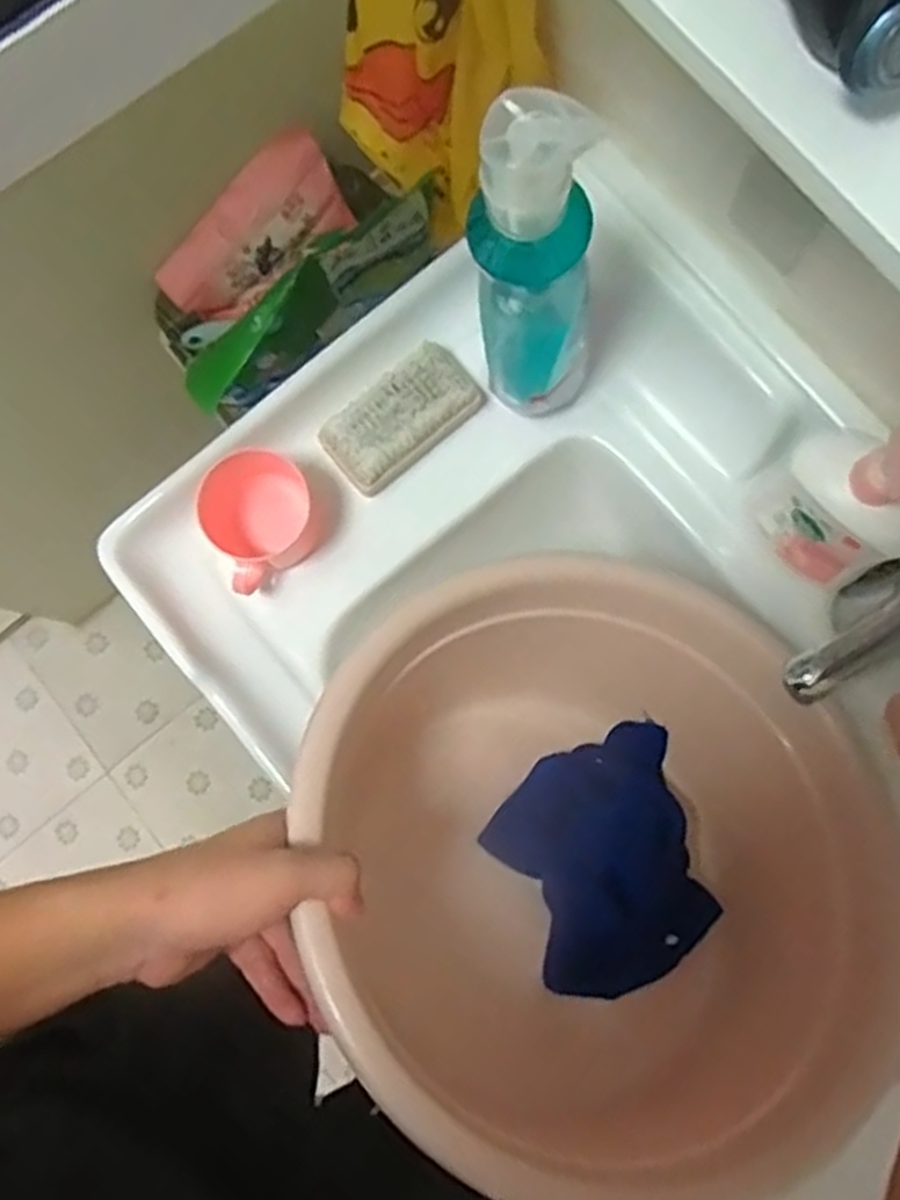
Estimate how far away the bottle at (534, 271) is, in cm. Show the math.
Edges: (540, 87), (518, 412)
Real span across the line of sight: about 19.8 cm
Span in pixels = sqrt((540 - 518)^2 + (412 - 87)^2) = 326 px
Focal length: about 880 px
Depth = focal length * real span / span in pixels = 880 * 19.8 / 326 = 53.4 cm
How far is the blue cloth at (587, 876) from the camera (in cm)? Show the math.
Edges: (555, 753), (658, 980)
Real span across the line of sight: about 17.1 cm
Span in pixels = sqrt((658 - 555)^2 + (980 - 753)^2) = 249 px
Depth = focal length * real span / span in pixels = 880 * 17.1 / 249 = 60.4 cm
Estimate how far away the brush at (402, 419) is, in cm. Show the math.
Edges: (337, 469), (464, 366)
Real span across the line of sight: about 12.2 cm
Span in pixels = sqrt((464 - 337)^2 + (469 - 366)^2) = 164 px
Depth = focal length * real span / span in pixels = 880 * 12.2 / 164 = 65.5 cm
